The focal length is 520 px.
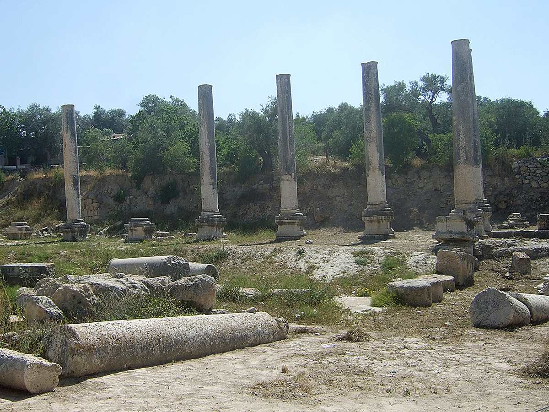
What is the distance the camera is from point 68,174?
2494 centimetres

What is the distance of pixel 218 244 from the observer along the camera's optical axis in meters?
18.8

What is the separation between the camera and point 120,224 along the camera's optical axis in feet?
101

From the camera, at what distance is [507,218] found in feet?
82.6

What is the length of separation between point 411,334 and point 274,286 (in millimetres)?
4854

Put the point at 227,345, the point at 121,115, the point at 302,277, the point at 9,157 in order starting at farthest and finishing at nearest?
the point at 121,115
the point at 9,157
the point at 302,277
the point at 227,345

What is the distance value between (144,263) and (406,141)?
792 inches

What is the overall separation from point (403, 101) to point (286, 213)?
1722 centimetres

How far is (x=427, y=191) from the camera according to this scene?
2773 centimetres

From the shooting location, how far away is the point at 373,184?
19.3m

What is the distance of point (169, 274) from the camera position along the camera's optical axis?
36.7ft

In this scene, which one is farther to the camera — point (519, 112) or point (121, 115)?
point (121, 115)

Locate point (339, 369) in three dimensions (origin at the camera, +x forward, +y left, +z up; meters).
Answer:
(5.58, -0.70, -1.76)

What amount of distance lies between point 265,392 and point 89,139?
40511 millimetres

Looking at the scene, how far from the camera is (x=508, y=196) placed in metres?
26.0

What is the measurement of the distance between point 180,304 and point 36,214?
93.3 feet

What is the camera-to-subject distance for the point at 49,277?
11.3m

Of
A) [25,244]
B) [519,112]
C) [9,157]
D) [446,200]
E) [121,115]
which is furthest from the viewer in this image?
[121,115]

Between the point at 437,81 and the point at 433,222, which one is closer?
the point at 433,222

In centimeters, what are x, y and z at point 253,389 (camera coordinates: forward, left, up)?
(498, 20, -176)

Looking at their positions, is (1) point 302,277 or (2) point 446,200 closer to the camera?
(1) point 302,277

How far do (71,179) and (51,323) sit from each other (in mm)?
19899

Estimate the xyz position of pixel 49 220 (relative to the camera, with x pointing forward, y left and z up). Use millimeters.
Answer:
(32719, 14167, -937)
